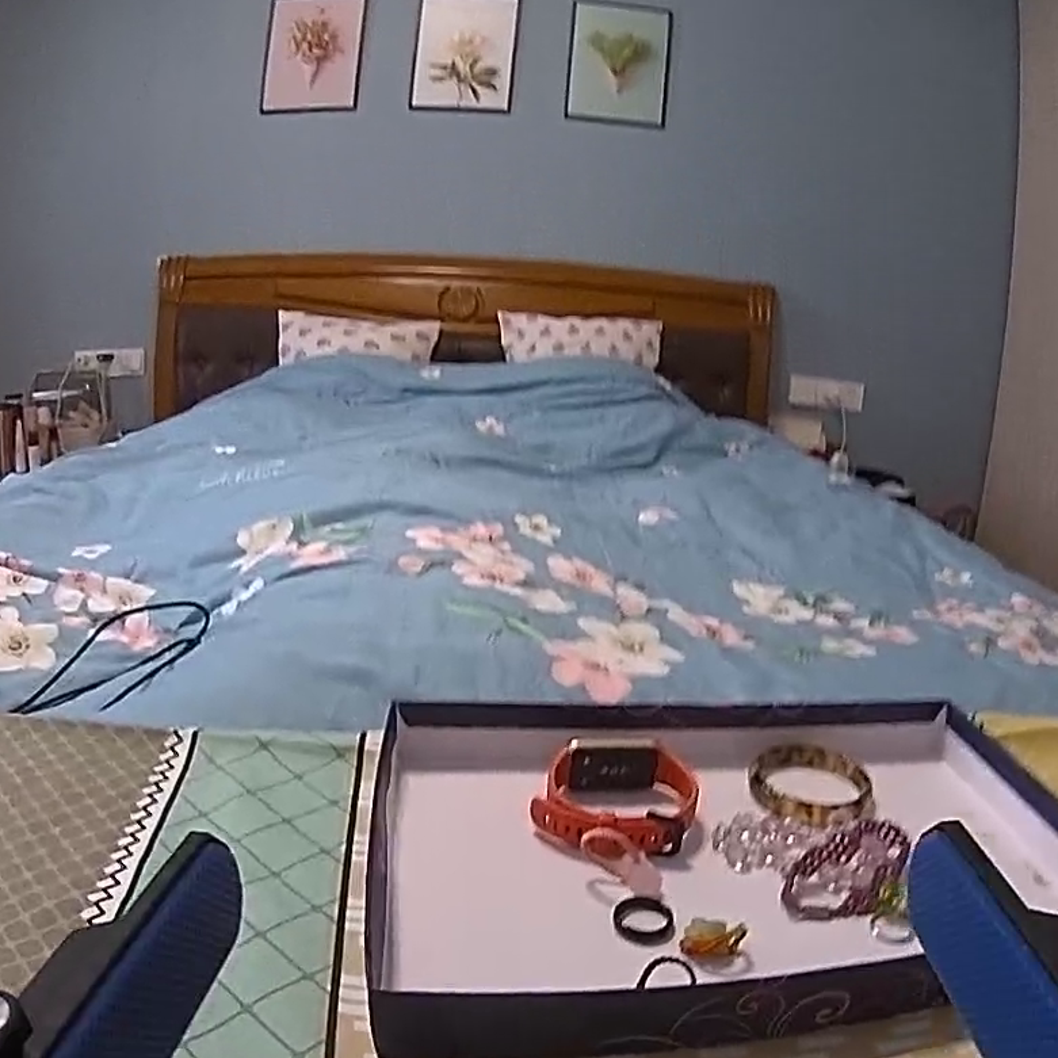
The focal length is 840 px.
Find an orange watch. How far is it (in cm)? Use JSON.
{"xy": [589, 768], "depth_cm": 37.1}
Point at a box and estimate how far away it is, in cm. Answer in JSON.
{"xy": [499, 953], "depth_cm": 27.2}
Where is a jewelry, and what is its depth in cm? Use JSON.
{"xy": [793, 756], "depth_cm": 41.1}
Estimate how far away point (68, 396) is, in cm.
215.0
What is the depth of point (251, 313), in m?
2.13
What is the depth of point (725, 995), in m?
0.23
